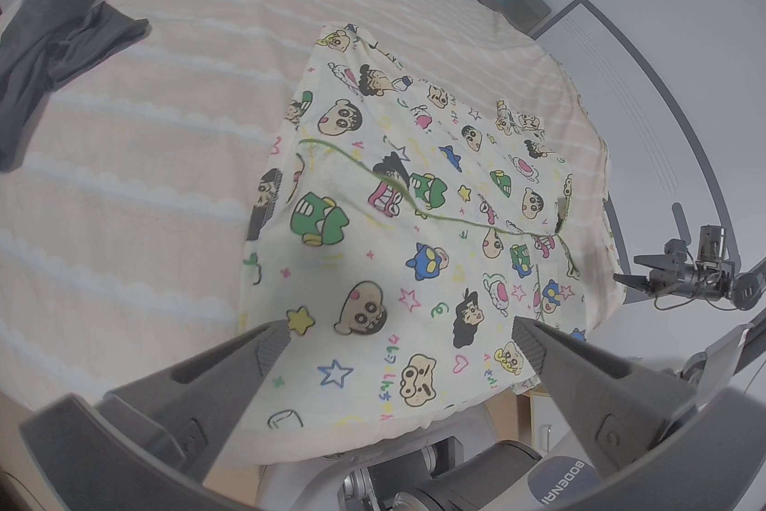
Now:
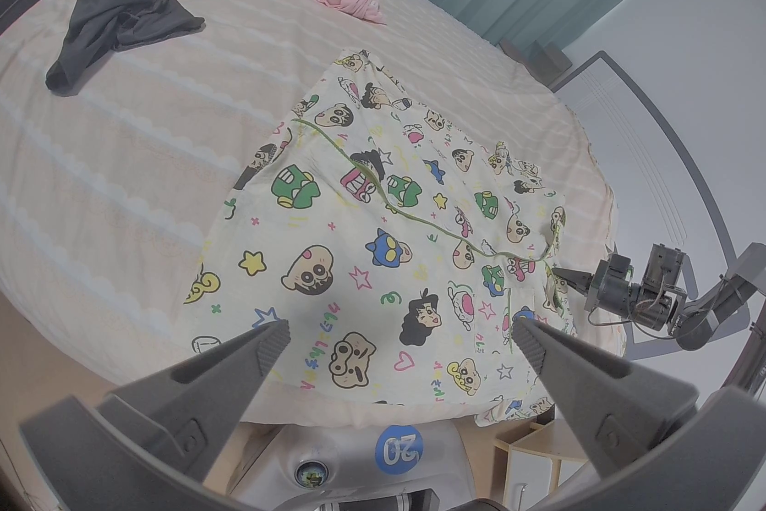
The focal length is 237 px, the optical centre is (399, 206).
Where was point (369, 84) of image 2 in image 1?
[364, 66]
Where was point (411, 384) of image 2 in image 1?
[469, 381]
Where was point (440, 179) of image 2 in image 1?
[457, 165]
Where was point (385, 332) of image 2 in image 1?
[440, 343]
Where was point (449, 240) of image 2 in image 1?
[478, 232]
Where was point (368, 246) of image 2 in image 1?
[408, 263]
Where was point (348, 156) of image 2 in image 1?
[371, 170]
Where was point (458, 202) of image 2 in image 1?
[478, 187]
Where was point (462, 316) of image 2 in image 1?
[499, 304]
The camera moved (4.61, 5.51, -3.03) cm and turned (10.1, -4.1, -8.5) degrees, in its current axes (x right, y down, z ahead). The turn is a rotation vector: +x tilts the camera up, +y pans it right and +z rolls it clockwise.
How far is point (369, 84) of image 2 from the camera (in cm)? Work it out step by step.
Match in image 1: (364, 66)
Lens distortion: too large to triangulate
Estimated depth ≈ 33.9 cm
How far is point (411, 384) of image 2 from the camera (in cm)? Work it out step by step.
Match in image 1: (469, 381)
Lens distortion: too large to triangulate
Estimated depth ≈ 20.2 cm
